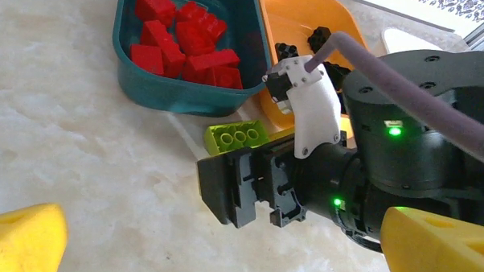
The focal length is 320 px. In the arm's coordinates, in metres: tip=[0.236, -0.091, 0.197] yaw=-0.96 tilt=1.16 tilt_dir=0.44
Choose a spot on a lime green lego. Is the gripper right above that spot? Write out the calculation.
Lime green lego: pixel (225, 138)
Going straight down, the gripper lands: below the image
Error right in the image ~ 0.068 m
Error up in the image ~ 0.146 m
Image right, in the arm's axes = (cos(yaw), sin(yaw)) = (cos(-0.96), sin(-0.96)) = (0.574, -0.819)
Image up, in the arm's axes = (-sin(yaw), cos(yaw)) = (0.819, 0.574)
Move = error right * image right + error up * image up = 0.068 * (0.574, -0.819) + 0.146 * (0.819, 0.574) = (0.159, 0.028) m
New position = tip + move = (0.236, -0.091) + (0.159, 0.028) = (0.395, -0.063) m
Length of the move = sqrt(0.159**2 + 0.028**2) = 0.161 m
Lined up (within 0.02 m)? 0.161 >= 0.02, so no
